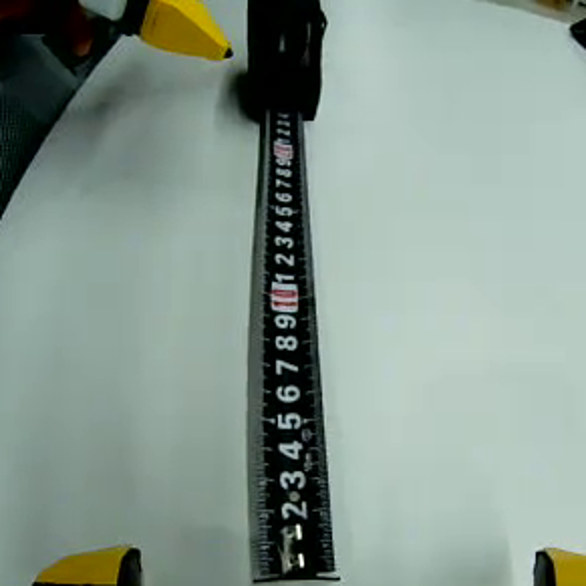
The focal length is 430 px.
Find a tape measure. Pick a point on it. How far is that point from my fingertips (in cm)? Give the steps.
Where the fingertips would meet: pixel (348, 537), depth ≈ 12.5 cm
Tape measure: pixel (288, 446), depth ≈ 14.0 cm
Forward = object depth − fingertip depth = 14.0 − 12.5 = 1.5 cm
Right of the fingertips ≈ -2.0 cm
Down from the fingertips ≈ -2.7 cm
Distance = √(forward² + right² + down²) = √(1.5² + (-2.0)² + (-2.7)²) = 3.7 cm
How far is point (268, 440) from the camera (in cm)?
13.9
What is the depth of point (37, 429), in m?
0.141
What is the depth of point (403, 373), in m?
0.162
